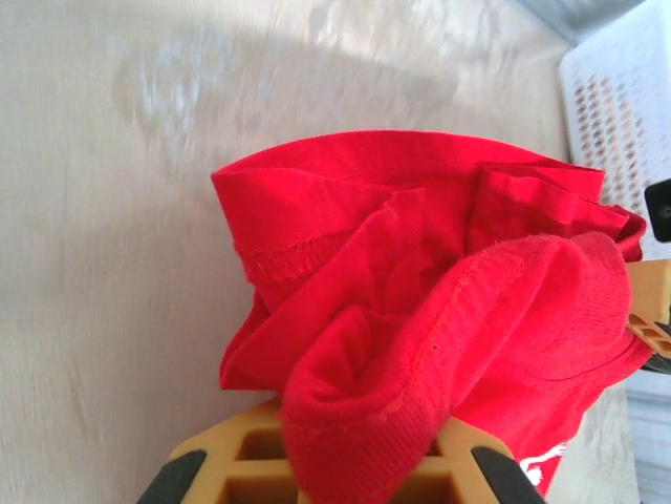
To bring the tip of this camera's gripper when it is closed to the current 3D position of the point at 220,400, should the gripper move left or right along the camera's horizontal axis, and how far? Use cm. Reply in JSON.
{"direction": "left", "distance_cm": 4.2}

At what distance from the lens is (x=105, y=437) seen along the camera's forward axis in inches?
4.89

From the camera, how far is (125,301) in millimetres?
131

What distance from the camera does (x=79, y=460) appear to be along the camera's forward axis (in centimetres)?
11.9

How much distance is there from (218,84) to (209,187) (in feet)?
0.14

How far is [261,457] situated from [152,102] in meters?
0.12

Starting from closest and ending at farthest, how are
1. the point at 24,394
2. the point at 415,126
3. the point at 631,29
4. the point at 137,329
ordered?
the point at 24,394 < the point at 137,329 < the point at 415,126 < the point at 631,29

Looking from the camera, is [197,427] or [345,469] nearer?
[345,469]

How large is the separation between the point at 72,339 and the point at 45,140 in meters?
0.06

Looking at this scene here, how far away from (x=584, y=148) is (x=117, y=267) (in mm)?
512

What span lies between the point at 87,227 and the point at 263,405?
3.39 inches

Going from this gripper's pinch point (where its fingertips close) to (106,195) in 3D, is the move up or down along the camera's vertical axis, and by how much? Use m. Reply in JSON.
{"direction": "up", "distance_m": 0.051}

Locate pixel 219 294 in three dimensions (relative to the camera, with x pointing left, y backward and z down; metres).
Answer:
(0.042, -0.155, 0.017)

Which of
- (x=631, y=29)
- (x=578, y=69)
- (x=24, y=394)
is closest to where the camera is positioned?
(x=24, y=394)

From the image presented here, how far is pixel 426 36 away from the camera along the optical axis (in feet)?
0.91

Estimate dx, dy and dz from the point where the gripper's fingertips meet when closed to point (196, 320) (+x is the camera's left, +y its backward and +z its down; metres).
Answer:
(0.050, -0.054, -0.008)

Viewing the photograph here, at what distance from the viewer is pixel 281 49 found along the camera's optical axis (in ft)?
0.61

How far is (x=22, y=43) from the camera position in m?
0.12

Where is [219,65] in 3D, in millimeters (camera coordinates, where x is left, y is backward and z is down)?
(45, -163, -74)

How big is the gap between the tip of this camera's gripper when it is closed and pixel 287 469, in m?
0.04

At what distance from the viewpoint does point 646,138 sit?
0.41m

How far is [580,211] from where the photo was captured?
0.20 metres

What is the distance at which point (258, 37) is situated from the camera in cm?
17.8

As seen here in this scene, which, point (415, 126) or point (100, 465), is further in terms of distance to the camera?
point (415, 126)

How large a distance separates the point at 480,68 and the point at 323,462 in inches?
13.91

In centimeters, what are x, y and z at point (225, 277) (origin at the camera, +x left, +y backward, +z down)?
(4.1, -15.8, 1.1)
